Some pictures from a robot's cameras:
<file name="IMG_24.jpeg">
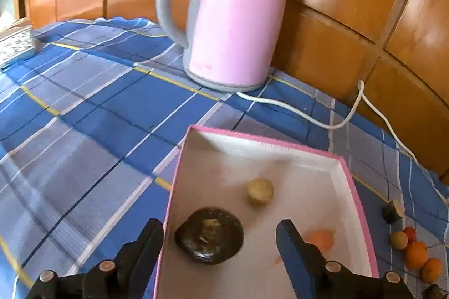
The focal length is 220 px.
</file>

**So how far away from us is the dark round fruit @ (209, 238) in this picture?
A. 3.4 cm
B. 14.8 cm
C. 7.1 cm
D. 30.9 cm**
B. 14.8 cm

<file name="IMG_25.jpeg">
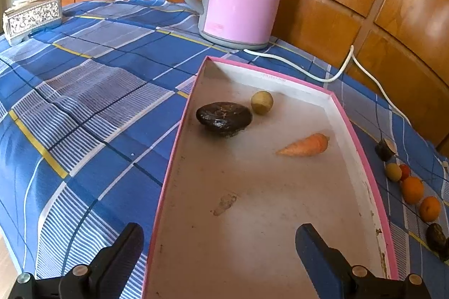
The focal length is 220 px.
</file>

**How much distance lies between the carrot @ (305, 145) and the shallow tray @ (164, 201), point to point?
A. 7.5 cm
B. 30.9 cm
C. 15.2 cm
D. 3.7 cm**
C. 15.2 cm

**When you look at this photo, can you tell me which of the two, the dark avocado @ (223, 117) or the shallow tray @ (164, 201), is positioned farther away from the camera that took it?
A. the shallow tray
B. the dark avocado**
B. the dark avocado

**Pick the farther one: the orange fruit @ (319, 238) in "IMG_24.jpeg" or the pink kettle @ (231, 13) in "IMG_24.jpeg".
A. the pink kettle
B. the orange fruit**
A. the pink kettle

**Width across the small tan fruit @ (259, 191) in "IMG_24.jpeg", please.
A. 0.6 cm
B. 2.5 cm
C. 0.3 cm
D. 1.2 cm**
B. 2.5 cm

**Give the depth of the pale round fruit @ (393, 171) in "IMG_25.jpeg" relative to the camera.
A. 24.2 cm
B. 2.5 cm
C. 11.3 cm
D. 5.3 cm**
A. 24.2 cm

